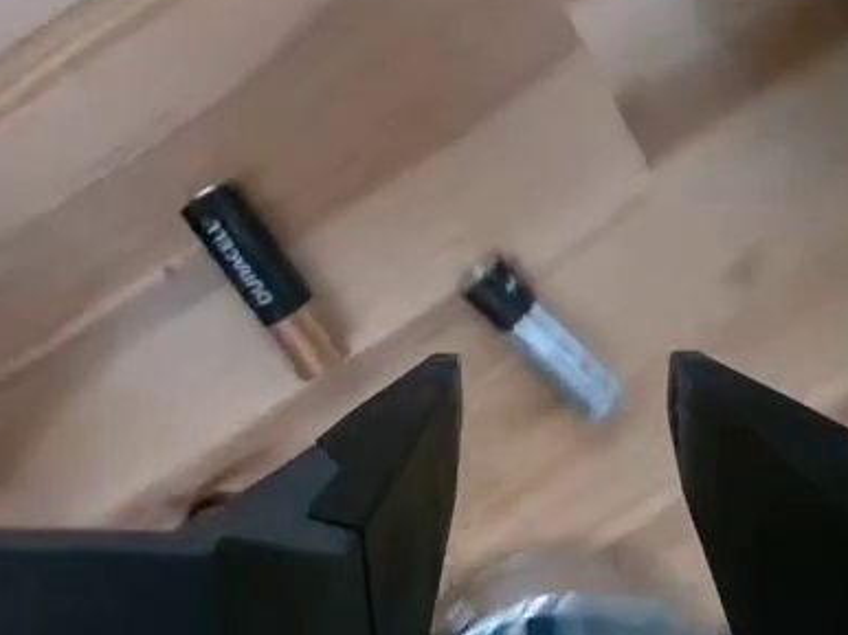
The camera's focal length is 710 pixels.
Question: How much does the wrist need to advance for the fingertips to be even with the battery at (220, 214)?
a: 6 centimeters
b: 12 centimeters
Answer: a: 6 centimeters

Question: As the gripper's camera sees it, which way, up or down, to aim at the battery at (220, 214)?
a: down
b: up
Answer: b: up

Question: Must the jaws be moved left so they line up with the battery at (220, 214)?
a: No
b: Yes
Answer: b: Yes

